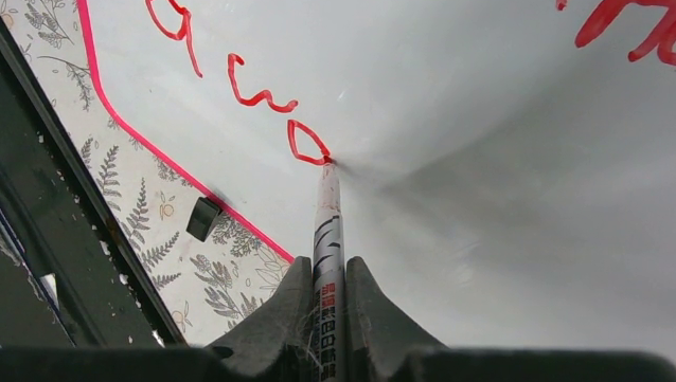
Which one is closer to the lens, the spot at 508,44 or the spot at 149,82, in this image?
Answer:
The spot at 508,44 sits closer.
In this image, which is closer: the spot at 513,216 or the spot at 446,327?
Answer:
Looks like the spot at 513,216.
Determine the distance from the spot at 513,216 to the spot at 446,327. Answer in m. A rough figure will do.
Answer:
Best guess: 0.08 m.
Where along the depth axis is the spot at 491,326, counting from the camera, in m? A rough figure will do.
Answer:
Around 0.21 m.
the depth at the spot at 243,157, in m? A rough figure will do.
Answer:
0.23 m from the camera.
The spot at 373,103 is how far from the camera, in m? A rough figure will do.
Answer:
The spot at 373,103 sits about 0.17 m away.
